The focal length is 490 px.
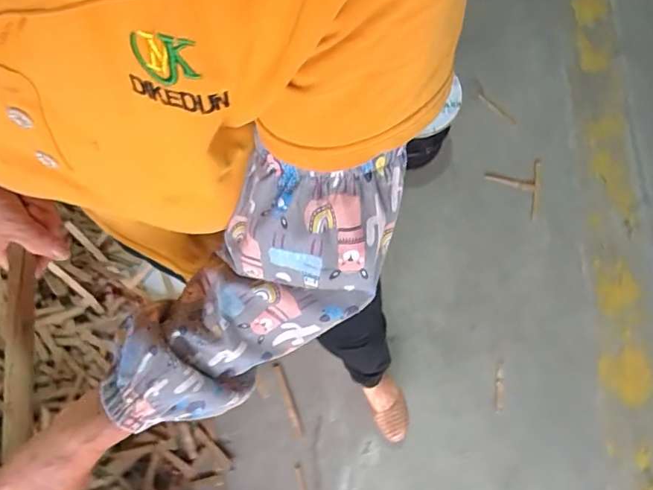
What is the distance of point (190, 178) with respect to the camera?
265 millimetres

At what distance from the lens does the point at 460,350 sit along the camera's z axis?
4.025 feet

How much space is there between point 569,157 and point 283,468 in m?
1.145

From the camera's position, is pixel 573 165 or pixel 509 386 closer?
pixel 509 386

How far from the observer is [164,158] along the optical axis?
0.843ft

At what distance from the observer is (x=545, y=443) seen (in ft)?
3.818

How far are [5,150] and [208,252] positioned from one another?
0.724 ft

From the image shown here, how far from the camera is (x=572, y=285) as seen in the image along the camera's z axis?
4.180 feet

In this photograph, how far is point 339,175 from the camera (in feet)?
0.881

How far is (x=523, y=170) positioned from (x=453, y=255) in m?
0.334

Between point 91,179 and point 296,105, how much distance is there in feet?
0.466

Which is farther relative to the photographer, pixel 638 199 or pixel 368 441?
pixel 638 199

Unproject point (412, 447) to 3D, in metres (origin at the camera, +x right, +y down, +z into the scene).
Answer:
(0.204, 0.479, 1.153)

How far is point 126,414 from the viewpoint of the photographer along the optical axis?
358 mm

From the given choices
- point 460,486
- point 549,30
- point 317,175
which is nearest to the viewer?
point 317,175

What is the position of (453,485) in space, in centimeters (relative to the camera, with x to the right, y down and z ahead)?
(29.0, 55.3, 111.9)

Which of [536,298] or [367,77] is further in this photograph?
[536,298]

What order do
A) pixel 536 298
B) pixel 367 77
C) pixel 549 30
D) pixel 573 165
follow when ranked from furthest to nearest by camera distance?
pixel 549 30 → pixel 573 165 → pixel 536 298 → pixel 367 77

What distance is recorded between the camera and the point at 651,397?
3.897ft

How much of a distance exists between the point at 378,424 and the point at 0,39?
108.7cm

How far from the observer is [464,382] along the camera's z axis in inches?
47.15

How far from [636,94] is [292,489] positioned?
1.439 metres

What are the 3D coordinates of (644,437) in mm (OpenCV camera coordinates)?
(754, 457, 1163)
